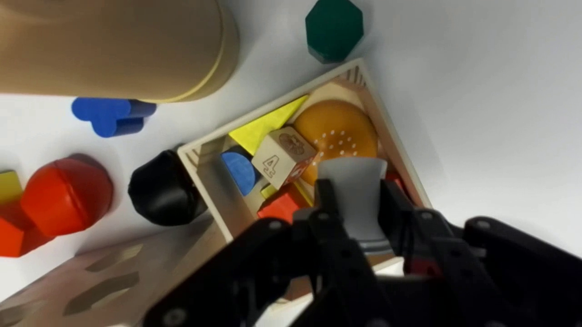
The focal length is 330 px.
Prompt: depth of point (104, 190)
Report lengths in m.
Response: about 0.278 metres

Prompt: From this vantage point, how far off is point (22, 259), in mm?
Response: about 311 millimetres

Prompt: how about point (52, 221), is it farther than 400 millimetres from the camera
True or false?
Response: false

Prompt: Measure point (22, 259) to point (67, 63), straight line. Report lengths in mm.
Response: about 289 millimetres

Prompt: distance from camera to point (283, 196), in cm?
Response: about 23.2 centimetres

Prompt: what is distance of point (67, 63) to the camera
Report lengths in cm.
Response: about 11.6 centimetres

